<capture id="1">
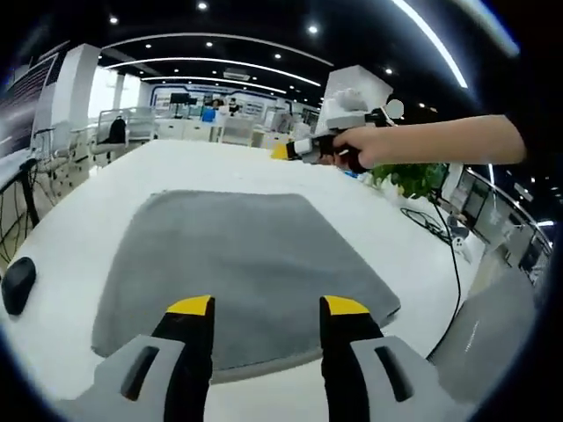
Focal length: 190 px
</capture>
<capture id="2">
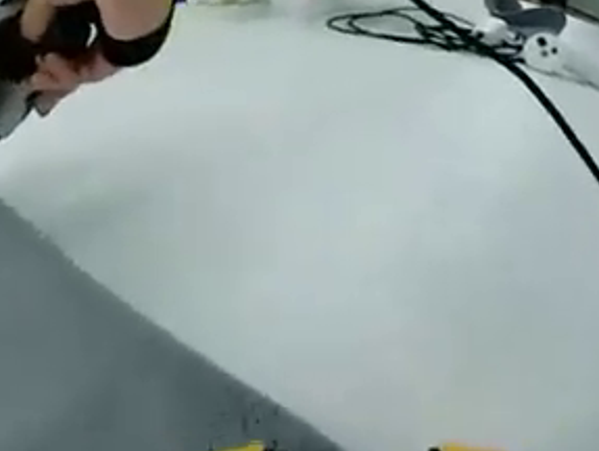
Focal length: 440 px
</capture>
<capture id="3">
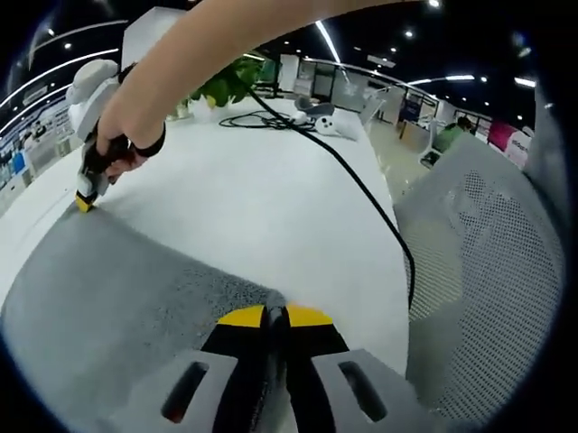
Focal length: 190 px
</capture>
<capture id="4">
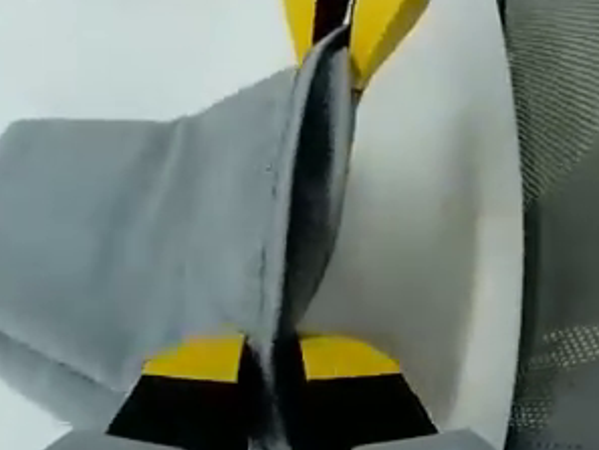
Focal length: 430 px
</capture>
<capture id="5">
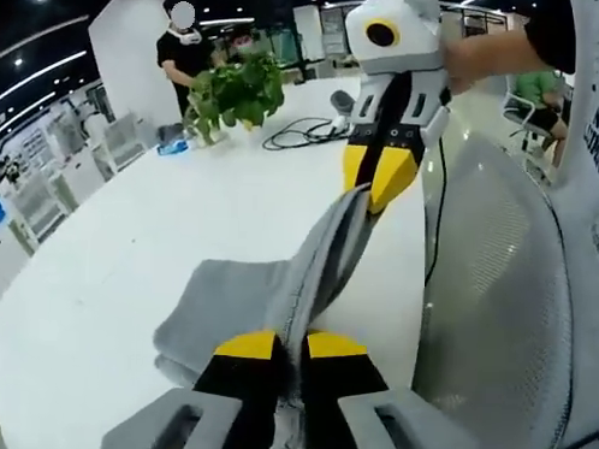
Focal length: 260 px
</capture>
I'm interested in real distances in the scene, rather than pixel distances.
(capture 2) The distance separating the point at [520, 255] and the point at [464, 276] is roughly 0.041 meters.
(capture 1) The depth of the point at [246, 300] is 0.188 meters.
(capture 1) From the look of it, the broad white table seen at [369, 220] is 0.485 meters from the camera.
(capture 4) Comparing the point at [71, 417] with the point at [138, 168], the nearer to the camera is the point at [71, 417].
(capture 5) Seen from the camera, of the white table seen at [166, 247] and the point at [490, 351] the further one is the white table seen at [166, 247].
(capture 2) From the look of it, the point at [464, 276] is 0.202 meters from the camera.
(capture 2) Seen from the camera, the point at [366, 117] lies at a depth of 0.345 meters.
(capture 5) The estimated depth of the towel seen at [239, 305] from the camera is 0.326 meters.
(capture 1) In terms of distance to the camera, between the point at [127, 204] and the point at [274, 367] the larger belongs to the point at [127, 204].
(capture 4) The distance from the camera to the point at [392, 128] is 0.253 meters.
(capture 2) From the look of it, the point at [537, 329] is 0.175 meters from the camera.
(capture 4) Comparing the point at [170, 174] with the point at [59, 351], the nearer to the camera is the point at [59, 351].
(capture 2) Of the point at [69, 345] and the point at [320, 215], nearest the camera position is the point at [69, 345].
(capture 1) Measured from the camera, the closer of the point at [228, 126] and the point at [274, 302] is the point at [274, 302].
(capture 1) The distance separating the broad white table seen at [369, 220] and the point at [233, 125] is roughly 2.705 meters.
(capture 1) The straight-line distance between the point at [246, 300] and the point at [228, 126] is 2.893 meters.
